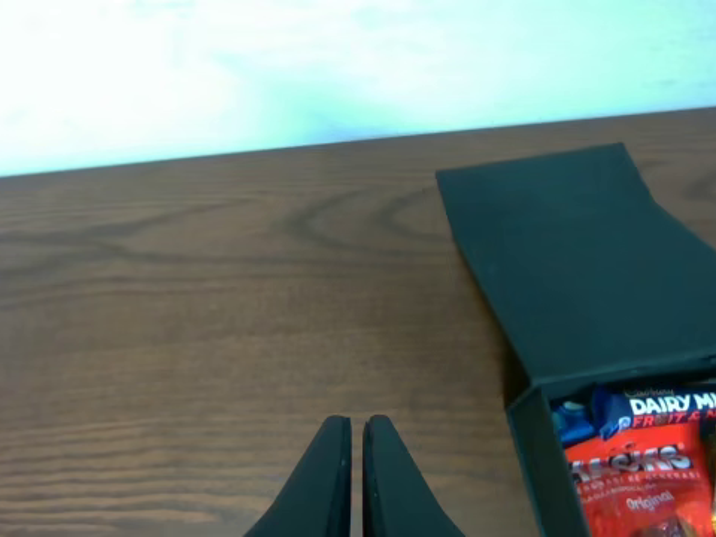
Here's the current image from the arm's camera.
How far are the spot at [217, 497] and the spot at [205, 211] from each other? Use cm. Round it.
27cm
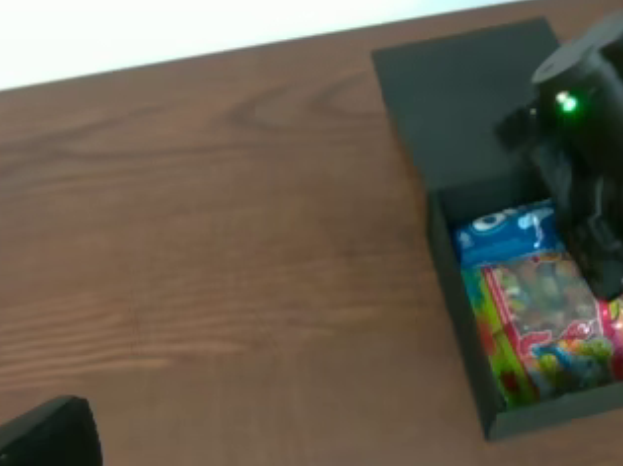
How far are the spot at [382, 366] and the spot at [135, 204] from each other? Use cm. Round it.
29cm
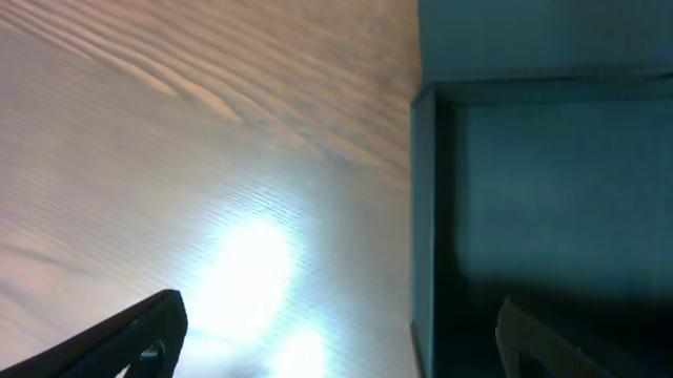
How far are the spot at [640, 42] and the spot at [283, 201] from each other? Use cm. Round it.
28cm
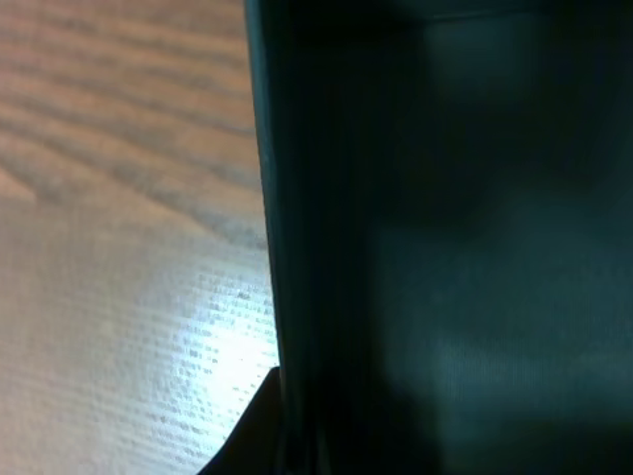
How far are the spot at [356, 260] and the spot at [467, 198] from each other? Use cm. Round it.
4cm
